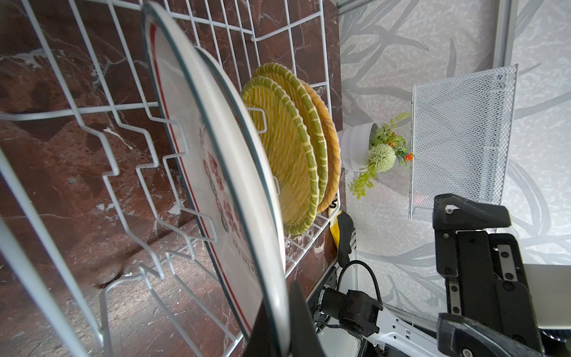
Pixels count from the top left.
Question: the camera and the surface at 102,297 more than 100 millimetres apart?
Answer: yes

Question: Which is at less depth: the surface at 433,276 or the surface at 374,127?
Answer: the surface at 374,127

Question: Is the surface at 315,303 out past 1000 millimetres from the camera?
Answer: no

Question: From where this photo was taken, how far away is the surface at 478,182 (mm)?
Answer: approximately 545 millimetres

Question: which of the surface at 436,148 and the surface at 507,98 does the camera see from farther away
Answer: the surface at 436,148

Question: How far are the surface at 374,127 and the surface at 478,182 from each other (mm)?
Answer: approximately 320 millimetres

